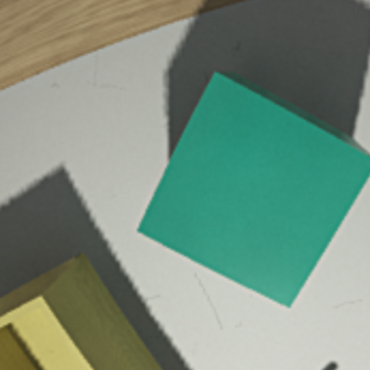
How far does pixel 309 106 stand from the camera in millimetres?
216

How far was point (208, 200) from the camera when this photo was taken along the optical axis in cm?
17.3

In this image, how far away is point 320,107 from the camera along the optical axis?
21.6cm

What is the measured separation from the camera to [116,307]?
0.841 ft

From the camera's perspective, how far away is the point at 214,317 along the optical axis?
250 millimetres

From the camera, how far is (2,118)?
24.6 cm

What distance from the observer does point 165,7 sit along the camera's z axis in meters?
0.219

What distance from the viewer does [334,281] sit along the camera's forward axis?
233 millimetres
